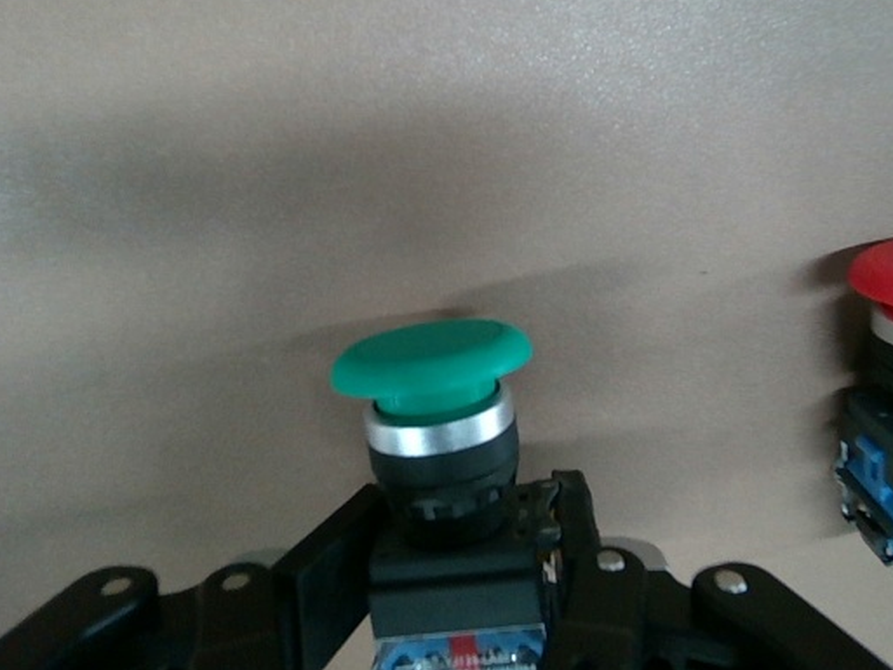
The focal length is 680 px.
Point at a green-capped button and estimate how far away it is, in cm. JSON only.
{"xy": [432, 371], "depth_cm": 12.3}
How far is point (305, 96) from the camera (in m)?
0.141
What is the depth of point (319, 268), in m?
0.150
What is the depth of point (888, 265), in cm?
14.7
